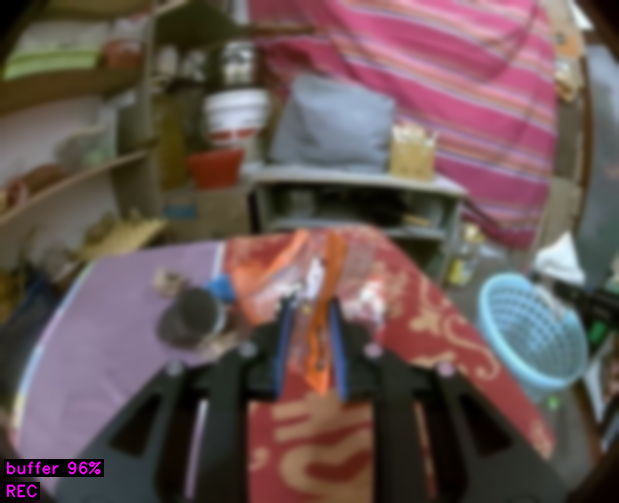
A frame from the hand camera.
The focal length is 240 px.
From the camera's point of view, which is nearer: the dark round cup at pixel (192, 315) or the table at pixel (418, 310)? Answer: The dark round cup
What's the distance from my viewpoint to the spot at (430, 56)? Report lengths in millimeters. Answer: Roughly 769 millimeters
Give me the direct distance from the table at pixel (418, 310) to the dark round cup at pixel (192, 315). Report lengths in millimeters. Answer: Roughly 288 millimeters
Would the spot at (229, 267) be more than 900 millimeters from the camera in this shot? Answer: No
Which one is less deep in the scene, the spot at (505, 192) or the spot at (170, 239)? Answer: The spot at (170, 239)
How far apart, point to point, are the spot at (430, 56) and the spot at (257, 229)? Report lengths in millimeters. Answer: Roughly 1169 millimeters
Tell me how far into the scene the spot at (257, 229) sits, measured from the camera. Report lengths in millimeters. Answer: Roughly 916 millimeters
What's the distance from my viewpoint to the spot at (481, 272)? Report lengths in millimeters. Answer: Roughly 1206 millimeters
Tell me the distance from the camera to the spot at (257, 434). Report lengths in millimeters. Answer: Roughly 163 millimeters
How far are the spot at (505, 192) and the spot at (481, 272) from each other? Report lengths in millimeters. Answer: Roughly 514 millimeters
